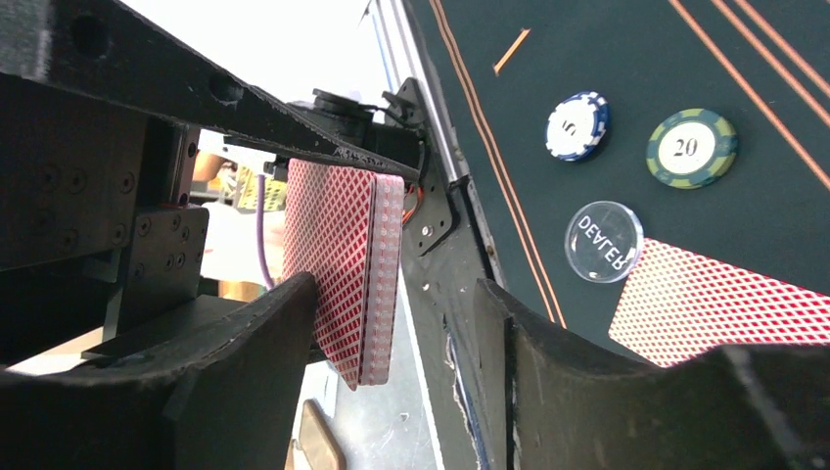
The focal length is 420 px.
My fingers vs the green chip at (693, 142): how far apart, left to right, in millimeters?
149 mm to the right or so.
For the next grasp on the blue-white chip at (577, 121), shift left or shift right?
Hmm, right.
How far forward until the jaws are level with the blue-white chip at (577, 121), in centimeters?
About 14.3 cm.
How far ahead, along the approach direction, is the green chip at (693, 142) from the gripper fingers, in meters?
0.089 m from the fingertips.
